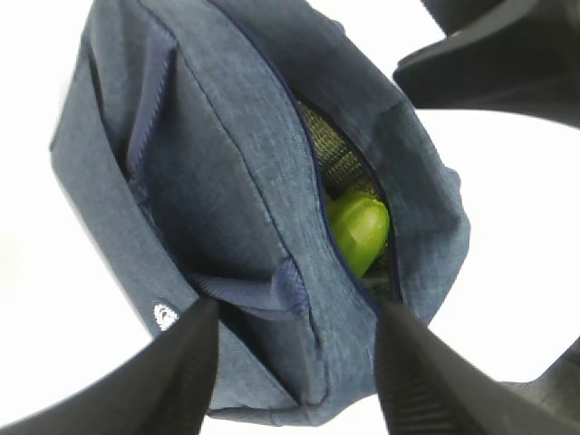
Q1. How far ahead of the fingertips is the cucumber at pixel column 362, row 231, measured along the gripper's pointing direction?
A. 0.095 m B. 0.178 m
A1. A

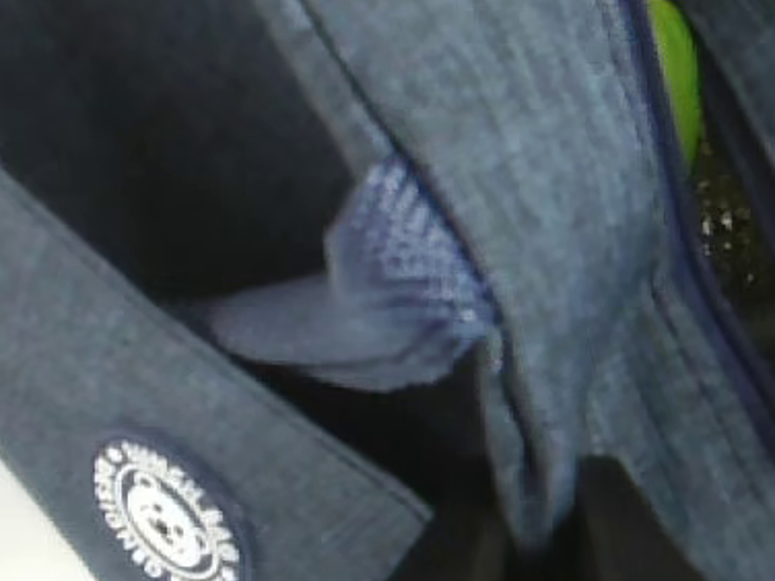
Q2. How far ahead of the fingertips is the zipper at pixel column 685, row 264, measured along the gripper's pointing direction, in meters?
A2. 0.007 m

